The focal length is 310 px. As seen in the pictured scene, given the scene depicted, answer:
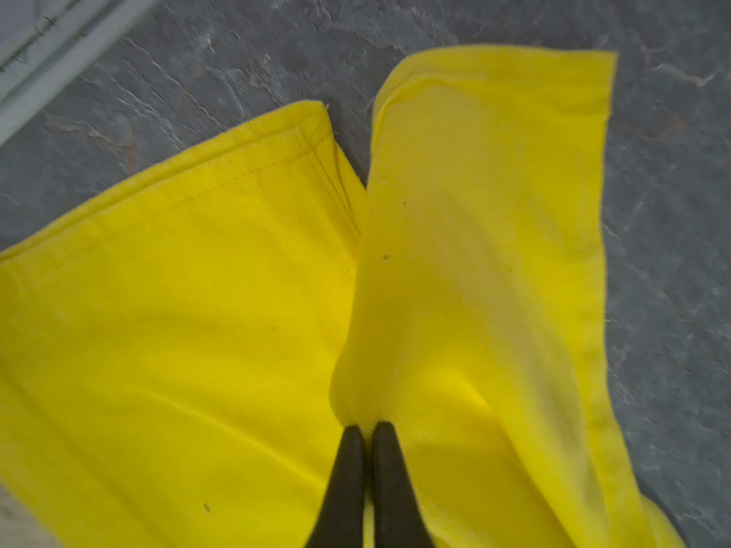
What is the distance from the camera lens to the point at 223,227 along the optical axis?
6.17 inches

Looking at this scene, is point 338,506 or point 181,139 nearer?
point 338,506

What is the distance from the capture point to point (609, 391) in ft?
0.66

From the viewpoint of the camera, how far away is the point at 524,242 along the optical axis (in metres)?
0.17

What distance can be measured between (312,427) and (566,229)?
181 mm

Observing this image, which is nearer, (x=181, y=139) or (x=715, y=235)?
(x=181, y=139)

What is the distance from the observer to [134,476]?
16.0 centimetres

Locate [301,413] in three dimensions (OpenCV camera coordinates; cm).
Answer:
(-3.5, 7.3, 17.2)

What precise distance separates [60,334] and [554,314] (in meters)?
0.26

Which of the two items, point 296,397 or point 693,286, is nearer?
point 296,397

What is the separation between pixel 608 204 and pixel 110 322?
0.28 m

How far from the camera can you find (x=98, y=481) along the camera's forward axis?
0.15m

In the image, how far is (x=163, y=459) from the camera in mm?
163

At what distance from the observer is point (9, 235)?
14.8 cm

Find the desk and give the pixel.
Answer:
(701,237)

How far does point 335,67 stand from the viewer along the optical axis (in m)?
0.16

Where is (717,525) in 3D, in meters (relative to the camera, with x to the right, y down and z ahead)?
(0.248, 0.166, 0.222)

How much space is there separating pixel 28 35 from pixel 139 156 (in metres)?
0.07
